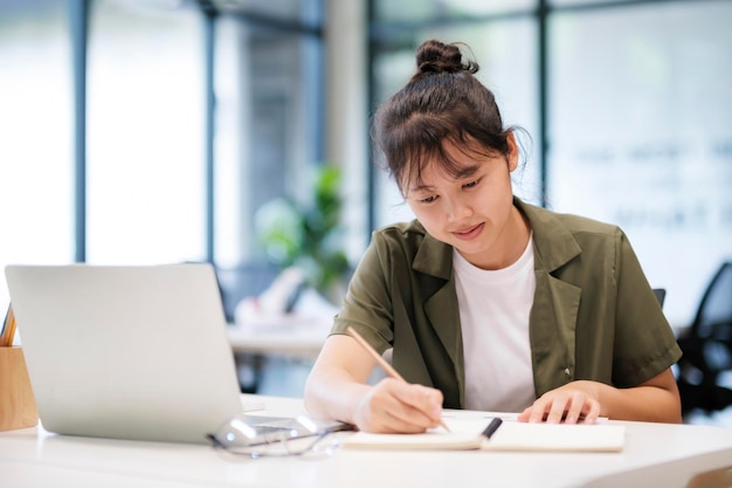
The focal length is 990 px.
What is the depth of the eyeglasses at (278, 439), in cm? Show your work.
Edges: (221, 427), (350, 430)
Physical span ≈ 15.8 cm
Span in pixels = √((350 − 221)² + (430 − 427)²) = 129 px
Distance from the camera = focal length × physical span ÷ span in pixels = 990 × 15.8 ÷ 129 = 121.3 cm
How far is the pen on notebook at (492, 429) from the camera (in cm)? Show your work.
Edges: (500, 418), (484, 438)
Physical span ≈ 3.5 cm
Span in pixels = √((500 − 484)² + (438 − 418)²) = 26 px
Distance from the camera = focal length × physical span ÷ span in pixels = 990 × 3.5 ÷ 26 = 133.3 cm
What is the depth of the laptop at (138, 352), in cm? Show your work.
Edges: (22, 352), (231, 352)
Physical span ≈ 26.8 cm
Span in pixels = 231 − 22 = 209 px
Distance from the camera = focal length × physical span ÷ span in pixels = 990 × 26.8 ÷ 209 = 126.9 cm
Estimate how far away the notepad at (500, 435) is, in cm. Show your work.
Edges: (349, 435), (625, 438)
Physical span ≈ 34.8 cm
Span in pixels = √((625 − 349)² + (438 − 435)²) = 276 px
Distance from the camera = focal length × physical span ÷ span in pixels = 990 × 34.8 ÷ 276 = 124.8 cm
